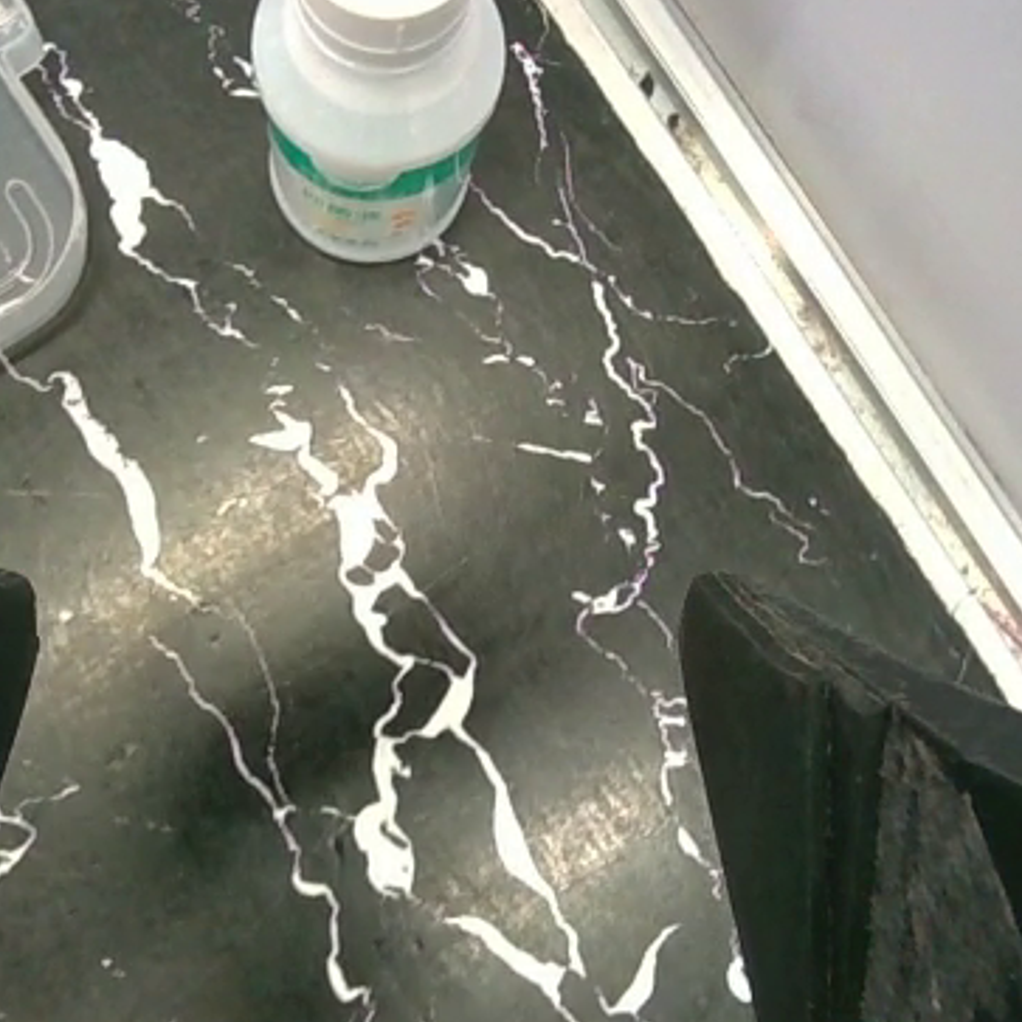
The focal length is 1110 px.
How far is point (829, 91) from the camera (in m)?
0.271
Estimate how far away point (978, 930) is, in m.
0.076
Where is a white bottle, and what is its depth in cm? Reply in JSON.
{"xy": [378, 40], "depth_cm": 17.1}
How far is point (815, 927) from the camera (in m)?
0.104
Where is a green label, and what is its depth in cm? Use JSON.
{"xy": [454, 167], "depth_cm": 21.6}
